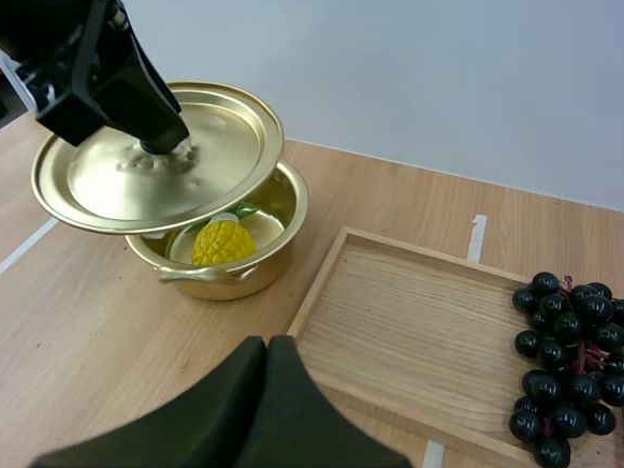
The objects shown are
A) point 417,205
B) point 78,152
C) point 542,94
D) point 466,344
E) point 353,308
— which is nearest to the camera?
point 78,152

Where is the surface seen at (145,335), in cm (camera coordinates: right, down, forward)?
(-14.7, 9.0, 36.5)

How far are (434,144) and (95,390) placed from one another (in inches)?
16.47

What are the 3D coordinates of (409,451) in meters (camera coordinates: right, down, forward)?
(0.070, 0.156, 0.292)

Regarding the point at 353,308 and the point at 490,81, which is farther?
the point at 490,81

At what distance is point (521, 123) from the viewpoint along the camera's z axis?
42.4 centimetres

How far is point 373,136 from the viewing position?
0.507 m

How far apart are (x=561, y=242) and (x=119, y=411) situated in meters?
0.437

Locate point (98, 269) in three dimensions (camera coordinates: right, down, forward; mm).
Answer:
(-215, 36, 417)

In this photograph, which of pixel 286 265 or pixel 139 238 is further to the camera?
pixel 286 265

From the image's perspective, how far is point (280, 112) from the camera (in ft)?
1.755

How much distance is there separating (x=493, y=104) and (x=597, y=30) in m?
0.101

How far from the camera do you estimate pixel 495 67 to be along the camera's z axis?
0.396 m

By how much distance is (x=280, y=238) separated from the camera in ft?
1.128

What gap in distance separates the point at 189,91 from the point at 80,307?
224 millimetres

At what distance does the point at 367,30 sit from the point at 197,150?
23.4 centimetres

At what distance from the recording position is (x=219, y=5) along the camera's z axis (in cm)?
46.2

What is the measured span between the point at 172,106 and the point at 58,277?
25.6cm

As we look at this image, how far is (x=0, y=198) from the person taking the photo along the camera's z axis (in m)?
0.497

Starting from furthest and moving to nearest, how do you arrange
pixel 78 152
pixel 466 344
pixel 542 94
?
pixel 542 94 > pixel 466 344 > pixel 78 152

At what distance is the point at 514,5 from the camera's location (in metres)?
0.356

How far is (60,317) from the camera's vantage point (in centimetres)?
38.0

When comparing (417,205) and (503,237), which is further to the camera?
(417,205)
